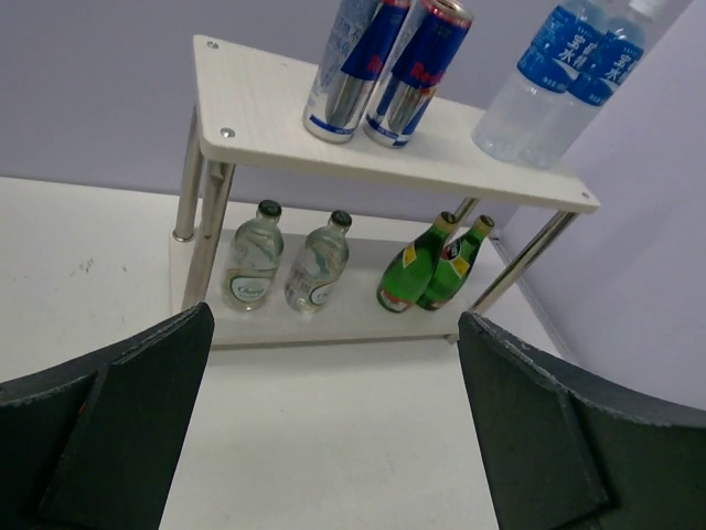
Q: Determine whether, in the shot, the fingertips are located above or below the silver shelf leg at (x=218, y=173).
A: The fingertips appear below the silver shelf leg at (x=218, y=173) in the shot.
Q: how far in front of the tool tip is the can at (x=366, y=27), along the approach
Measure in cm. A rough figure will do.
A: Close to 27 centimeters.
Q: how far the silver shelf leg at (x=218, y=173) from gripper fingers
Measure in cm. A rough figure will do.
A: It's 27 centimeters.
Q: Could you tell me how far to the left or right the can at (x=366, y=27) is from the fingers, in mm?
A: About 14 millimeters to the right, I think.
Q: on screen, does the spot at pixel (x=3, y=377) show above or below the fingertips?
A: In the image, the spot at pixel (x=3, y=377) is below the fingertips.
